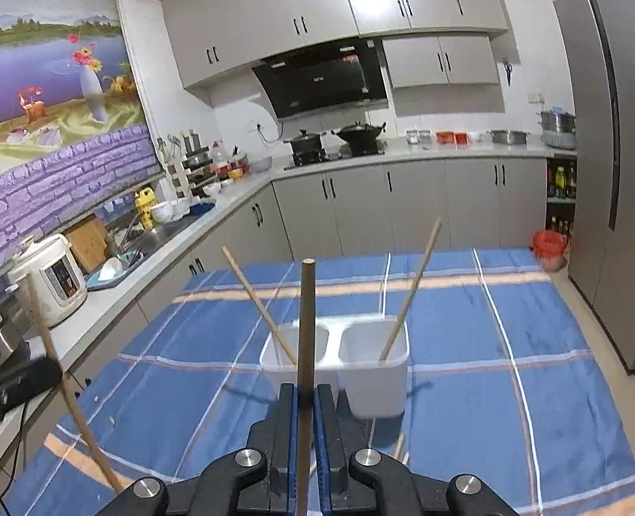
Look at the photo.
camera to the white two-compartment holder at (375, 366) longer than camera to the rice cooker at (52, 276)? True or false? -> False.
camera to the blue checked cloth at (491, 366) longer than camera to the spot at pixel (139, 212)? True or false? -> False.
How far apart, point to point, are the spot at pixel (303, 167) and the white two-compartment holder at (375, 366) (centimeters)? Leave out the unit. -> 209.2
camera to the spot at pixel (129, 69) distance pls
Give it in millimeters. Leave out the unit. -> 1592
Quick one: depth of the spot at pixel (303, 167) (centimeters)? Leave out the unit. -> 224.2
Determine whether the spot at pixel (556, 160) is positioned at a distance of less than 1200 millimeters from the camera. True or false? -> False.
